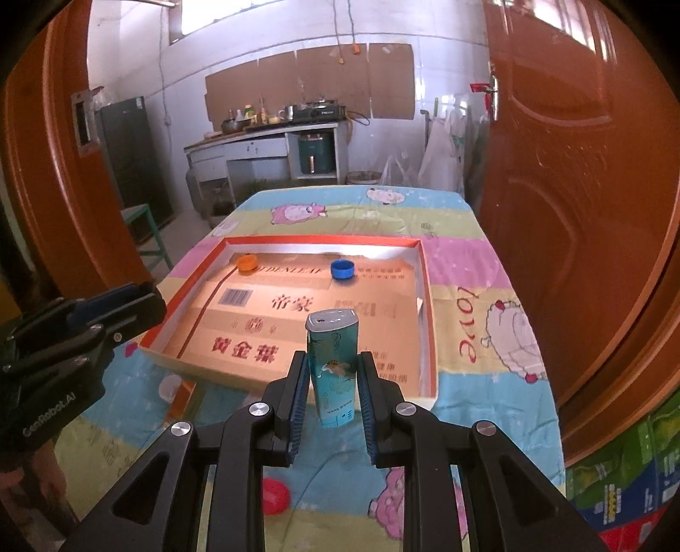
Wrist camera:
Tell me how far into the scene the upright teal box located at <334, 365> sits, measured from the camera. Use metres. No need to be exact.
about 0.11 metres
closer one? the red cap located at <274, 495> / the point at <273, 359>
the red cap located at <274, 495>
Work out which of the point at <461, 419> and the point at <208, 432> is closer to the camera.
the point at <208, 432>
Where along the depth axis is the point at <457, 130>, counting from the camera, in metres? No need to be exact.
about 1.09 metres
